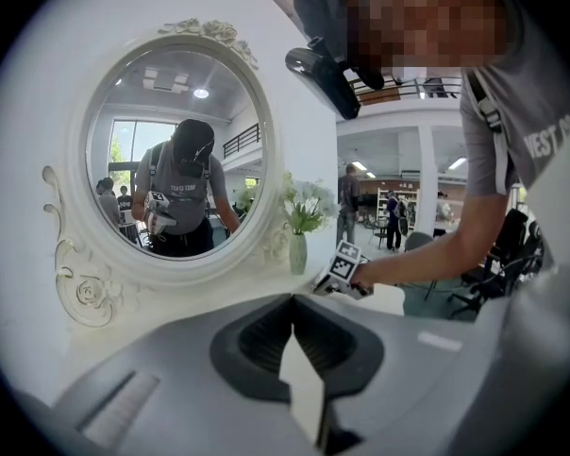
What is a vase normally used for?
Holding flowers

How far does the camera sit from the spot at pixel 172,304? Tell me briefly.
The camera is 269 mm from the spot at pixel 172,304.

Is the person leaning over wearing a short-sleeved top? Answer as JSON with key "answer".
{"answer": "yes"}

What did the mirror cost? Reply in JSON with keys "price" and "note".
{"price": null, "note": "The photo doesn't show what the mirror cost, so I can't tell."}

